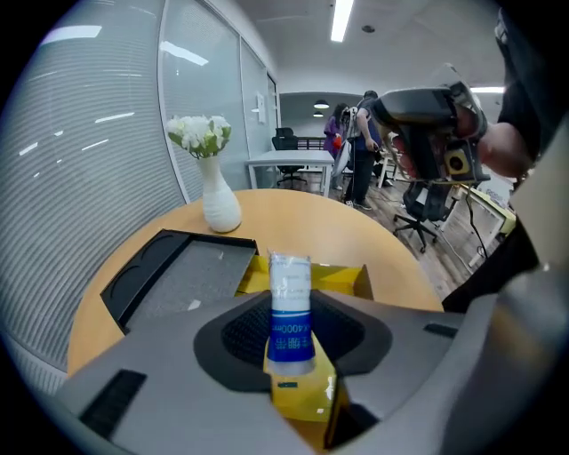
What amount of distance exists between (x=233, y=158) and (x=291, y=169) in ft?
4.377

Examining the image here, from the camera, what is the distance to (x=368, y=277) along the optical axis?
171mm

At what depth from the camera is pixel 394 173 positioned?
2.994m

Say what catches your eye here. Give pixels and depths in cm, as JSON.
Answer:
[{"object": "blue label", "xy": [291, 314], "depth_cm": 9.1}]

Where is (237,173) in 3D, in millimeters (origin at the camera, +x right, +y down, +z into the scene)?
(-525, -576, 1354)

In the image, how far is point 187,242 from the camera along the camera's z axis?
0.227m

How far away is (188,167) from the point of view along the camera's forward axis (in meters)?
0.710

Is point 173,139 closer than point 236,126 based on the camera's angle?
Yes

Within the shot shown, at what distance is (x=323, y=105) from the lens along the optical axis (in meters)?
3.673

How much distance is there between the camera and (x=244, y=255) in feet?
0.681

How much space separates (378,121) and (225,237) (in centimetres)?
25.4

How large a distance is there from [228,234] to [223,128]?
265 millimetres

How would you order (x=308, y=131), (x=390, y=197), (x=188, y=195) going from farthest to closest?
1. (x=308, y=131)
2. (x=390, y=197)
3. (x=188, y=195)

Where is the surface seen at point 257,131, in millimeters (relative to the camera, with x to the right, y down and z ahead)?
(-431, -1431, 1733)

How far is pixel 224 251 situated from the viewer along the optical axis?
21.7 cm

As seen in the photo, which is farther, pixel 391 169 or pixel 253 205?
pixel 391 169

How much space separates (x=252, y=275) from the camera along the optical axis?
0.238 metres

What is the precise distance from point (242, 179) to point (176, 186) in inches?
35.16
